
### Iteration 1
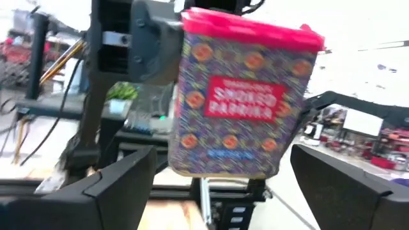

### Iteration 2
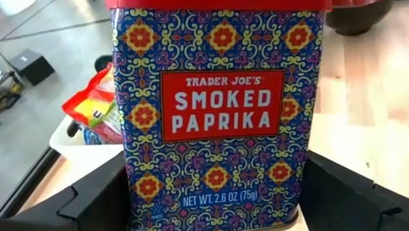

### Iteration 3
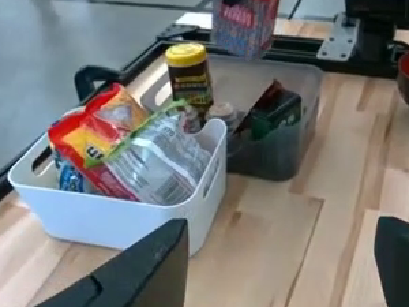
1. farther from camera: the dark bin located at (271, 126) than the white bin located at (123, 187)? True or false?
True
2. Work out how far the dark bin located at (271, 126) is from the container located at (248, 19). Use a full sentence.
Measured point to point, the dark bin located at (271, 126) and the container located at (248, 19) are 11.4 centimeters apart.
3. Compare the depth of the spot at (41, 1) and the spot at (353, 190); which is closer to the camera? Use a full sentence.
Of the spot at (41, 1) and the spot at (353, 190), the one in front from the camera's view is the spot at (353, 190).
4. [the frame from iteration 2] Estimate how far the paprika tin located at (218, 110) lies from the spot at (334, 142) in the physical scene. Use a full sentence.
The vector from the spot at (334, 142) to the paprika tin located at (218, 110) has a length of 30.6 centimeters.
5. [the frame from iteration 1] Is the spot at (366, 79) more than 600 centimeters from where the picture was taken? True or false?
False
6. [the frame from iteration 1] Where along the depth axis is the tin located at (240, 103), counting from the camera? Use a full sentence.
From where the picture was taken, the tin located at (240, 103) is about 9.7 centimeters away.
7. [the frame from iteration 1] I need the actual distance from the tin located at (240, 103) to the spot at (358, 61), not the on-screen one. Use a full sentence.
The 3D distance between the tin located at (240, 103) and the spot at (358, 61) comes to 481.2 centimeters.
